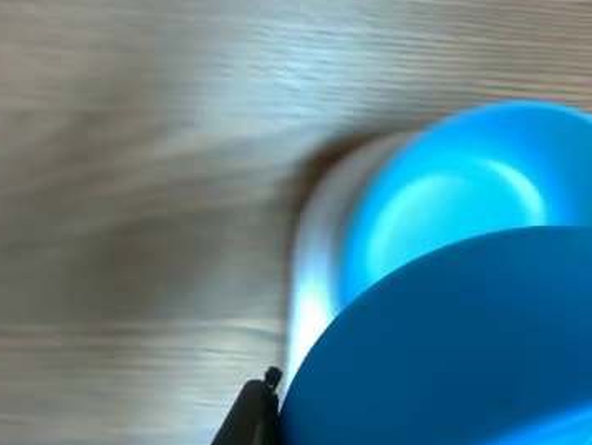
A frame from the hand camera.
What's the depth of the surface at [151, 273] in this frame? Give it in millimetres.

317

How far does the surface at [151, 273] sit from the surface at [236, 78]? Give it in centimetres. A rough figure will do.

12

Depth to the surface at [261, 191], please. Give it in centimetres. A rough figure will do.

32

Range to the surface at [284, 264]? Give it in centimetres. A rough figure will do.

33

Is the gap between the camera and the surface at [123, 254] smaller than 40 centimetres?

Yes.

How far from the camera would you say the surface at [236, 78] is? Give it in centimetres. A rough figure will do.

31

